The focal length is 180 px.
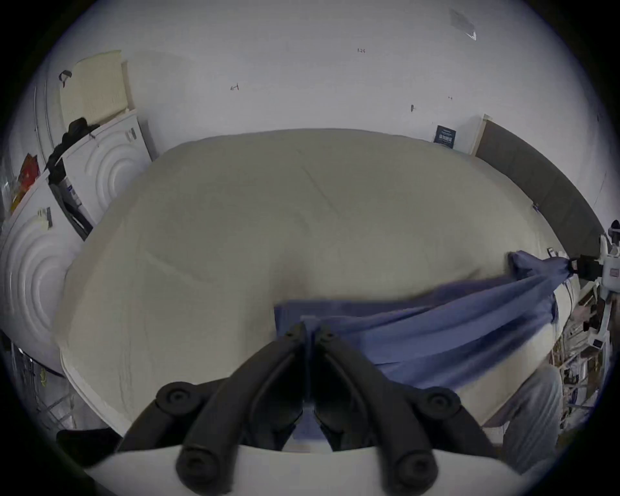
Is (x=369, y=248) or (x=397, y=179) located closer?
(x=369, y=248)

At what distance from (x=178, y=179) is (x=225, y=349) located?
0.549 m

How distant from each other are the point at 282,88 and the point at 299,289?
3.212ft

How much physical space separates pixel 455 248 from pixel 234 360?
0.400 metres

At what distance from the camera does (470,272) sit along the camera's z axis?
24.4cm

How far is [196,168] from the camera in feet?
1.677

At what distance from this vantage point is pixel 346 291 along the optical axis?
23.3 cm

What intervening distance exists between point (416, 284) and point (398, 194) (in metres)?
0.238

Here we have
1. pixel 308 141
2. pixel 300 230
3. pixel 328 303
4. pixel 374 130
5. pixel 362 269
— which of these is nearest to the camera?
pixel 328 303

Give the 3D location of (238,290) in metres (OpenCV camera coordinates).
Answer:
(-0.097, 0.057, 0.232)

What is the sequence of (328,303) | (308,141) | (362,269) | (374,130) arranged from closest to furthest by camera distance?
(328,303) → (362,269) → (308,141) → (374,130)

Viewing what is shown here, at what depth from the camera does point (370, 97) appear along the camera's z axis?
2.361 feet

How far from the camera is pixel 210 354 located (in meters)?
0.175

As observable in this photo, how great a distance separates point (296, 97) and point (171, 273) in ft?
3.150

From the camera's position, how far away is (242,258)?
0.266m

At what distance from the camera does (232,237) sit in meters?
0.295

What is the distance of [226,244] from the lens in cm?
28.4

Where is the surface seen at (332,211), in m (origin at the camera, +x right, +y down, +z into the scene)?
(0.040, -0.069, 0.334)

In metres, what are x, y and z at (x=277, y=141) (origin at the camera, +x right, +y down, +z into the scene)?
(-0.133, -0.429, 0.645)

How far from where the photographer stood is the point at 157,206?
1.228 ft

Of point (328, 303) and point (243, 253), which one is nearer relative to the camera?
point (328, 303)

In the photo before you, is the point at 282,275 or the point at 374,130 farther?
the point at 374,130

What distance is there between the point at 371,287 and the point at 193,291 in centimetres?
25.4
